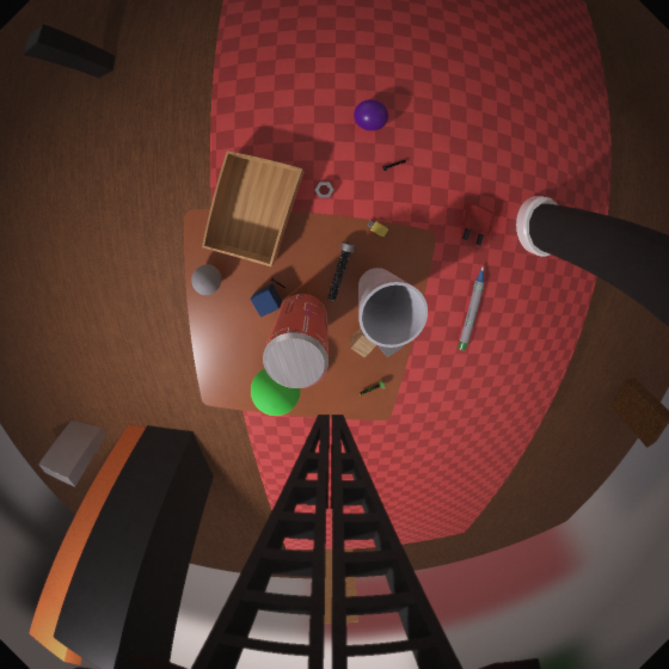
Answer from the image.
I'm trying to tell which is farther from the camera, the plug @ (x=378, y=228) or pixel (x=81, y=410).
Pixel (x=81, y=410)
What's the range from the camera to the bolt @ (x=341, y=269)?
13.4 inches
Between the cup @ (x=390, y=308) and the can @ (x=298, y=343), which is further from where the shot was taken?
The cup
